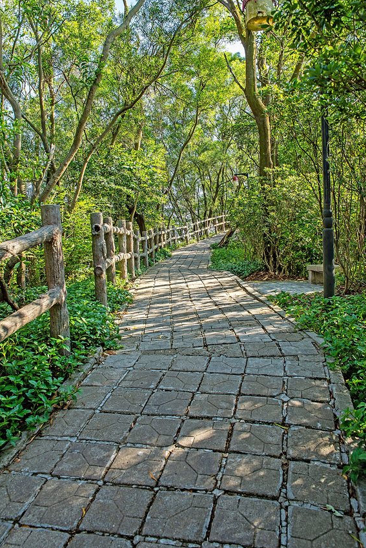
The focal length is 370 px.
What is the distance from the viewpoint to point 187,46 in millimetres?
12334

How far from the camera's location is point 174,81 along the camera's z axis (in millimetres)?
14530

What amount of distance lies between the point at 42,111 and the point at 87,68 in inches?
75.9

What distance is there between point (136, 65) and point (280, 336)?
8464mm

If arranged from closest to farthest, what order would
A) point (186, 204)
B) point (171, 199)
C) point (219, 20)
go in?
point (219, 20)
point (171, 199)
point (186, 204)

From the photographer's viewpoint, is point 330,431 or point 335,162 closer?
point 330,431

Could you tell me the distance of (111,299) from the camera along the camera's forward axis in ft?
18.6

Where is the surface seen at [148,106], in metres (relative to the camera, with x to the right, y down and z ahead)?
(-1.75, -8.55, 18.40)

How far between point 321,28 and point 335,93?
0.65 metres

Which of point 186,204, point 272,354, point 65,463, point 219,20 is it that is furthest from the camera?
point 186,204

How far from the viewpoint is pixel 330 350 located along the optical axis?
132 inches

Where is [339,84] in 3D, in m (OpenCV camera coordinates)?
(1.04, -1.27, 2.41)

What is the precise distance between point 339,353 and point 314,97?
3791mm

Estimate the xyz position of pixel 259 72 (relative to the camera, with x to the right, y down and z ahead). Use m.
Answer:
(2.20, -5.83, 10.39)

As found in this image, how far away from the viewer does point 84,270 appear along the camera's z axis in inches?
283

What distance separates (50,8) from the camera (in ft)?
21.0

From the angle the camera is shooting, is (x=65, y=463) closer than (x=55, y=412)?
Yes

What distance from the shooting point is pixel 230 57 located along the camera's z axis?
46.4 feet

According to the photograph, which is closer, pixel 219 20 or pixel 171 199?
pixel 219 20

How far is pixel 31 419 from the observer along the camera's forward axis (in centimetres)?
244

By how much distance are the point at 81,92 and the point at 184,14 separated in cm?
365

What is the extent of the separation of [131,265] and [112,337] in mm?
4856

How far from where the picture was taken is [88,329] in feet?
12.6
